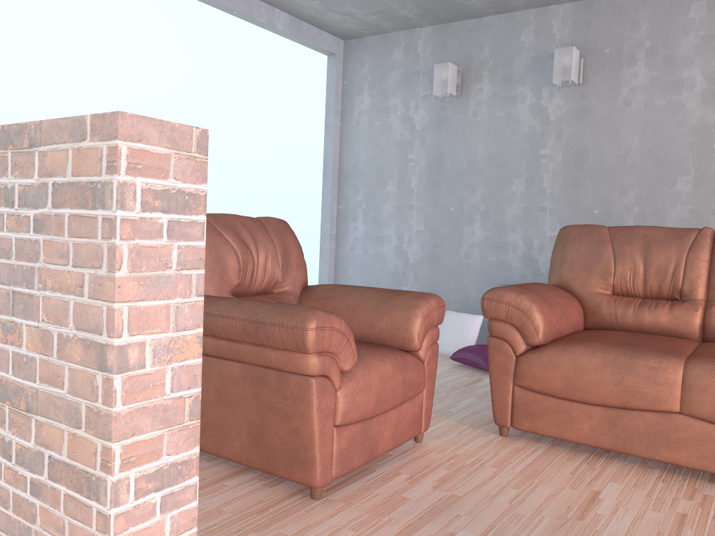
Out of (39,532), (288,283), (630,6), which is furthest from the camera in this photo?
(630,6)

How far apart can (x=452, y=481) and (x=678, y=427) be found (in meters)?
0.88

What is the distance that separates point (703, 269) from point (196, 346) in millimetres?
2537

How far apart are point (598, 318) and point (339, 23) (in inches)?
121

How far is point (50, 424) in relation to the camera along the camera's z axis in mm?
1191

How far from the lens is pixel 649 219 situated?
3930 mm

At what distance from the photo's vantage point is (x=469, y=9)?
4379 millimetres

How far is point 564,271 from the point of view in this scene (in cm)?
322

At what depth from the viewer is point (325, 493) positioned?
2047mm

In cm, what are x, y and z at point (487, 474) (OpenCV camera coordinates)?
(48, 76, 228)

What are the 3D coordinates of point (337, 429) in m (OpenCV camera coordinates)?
(-0.07, 0.53, 2.03)

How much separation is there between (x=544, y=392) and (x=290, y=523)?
49.1 inches

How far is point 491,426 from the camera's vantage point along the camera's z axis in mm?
2848

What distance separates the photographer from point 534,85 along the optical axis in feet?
14.2

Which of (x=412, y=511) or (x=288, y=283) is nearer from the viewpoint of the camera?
(x=412, y=511)

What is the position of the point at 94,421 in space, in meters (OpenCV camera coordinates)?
(-0.47, 0.27, 1.11)

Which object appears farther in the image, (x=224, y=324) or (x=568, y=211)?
(x=568, y=211)

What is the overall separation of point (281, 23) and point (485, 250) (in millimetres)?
2261

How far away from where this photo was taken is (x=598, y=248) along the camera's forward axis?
10.3ft

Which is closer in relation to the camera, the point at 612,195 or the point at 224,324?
the point at 224,324

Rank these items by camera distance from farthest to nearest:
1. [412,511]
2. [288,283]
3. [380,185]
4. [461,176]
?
[380,185] > [461,176] > [288,283] > [412,511]

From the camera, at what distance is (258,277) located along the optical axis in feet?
8.60

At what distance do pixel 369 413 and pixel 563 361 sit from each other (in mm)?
881
